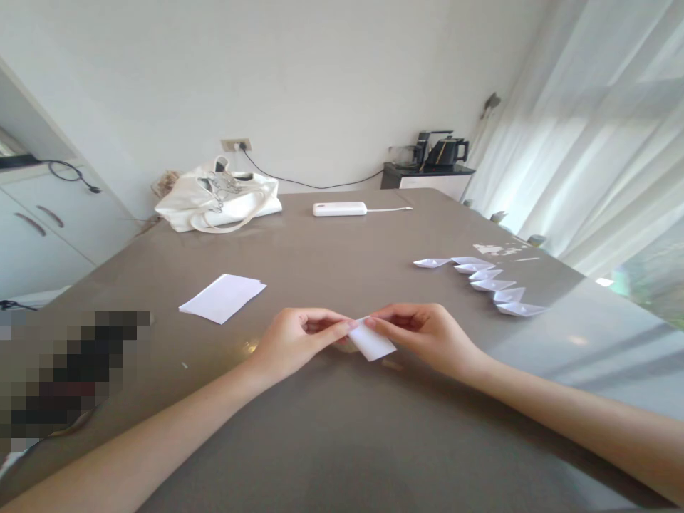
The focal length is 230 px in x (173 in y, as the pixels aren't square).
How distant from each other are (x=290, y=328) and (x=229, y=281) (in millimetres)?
219

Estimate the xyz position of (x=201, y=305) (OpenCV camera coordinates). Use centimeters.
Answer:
(-21.6, 9.9, 32.7)

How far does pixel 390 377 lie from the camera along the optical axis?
0.818ft

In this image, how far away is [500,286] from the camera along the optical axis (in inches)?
14.77

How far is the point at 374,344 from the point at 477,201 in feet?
5.23

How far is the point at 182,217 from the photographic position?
1.704 ft

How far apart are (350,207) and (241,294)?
0.43m

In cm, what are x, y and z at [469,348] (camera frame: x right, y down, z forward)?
(11.5, 11.2, 21.8)

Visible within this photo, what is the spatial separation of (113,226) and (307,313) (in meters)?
1.26

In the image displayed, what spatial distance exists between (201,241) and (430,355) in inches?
22.83

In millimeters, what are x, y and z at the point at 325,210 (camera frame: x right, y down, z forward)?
(-49, -169, 630)

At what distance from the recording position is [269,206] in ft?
2.03

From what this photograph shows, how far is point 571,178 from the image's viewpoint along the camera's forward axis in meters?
1.04

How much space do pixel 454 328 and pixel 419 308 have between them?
3.8 centimetres

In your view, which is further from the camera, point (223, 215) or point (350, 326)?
point (223, 215)

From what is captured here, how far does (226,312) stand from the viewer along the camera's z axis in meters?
0.32

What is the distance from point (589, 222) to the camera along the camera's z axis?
0.92m

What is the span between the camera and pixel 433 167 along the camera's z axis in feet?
4.31

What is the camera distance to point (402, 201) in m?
0.73
